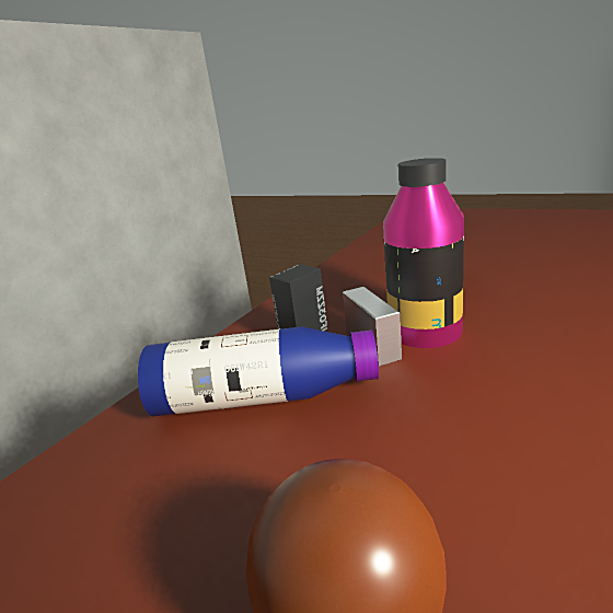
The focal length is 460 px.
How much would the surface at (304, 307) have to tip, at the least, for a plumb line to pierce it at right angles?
About 90°
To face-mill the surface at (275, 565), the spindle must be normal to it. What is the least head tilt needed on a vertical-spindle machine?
About 50°
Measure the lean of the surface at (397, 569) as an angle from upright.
About 40°
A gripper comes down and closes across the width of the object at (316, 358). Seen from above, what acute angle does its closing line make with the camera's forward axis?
About 1°
